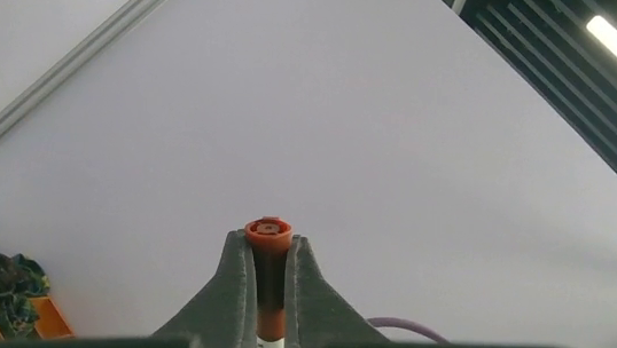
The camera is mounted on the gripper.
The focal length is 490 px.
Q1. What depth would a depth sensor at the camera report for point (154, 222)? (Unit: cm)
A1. Roughly 89.0 cm.

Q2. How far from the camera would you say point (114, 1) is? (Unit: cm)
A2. Roughly 90.0 cm.

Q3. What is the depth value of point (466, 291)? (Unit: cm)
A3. Roughly 81.5 cm.

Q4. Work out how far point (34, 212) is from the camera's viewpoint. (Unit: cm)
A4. Roughly 90.7 cm.

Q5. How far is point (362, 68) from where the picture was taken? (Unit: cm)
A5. Roughly 88.7 cm.

